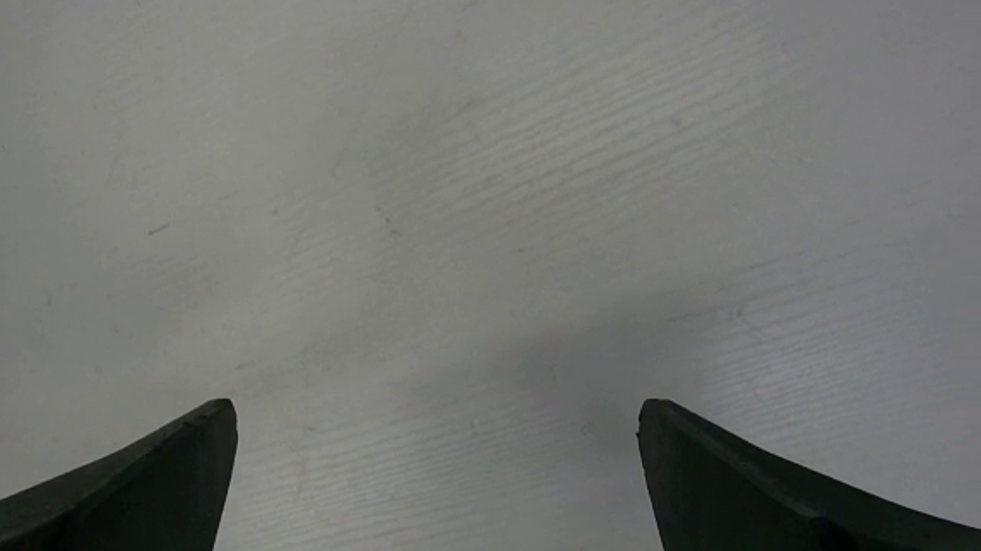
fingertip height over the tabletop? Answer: 85 mm
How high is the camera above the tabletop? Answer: 225 mm
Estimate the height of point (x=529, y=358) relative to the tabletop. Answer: 0 mm
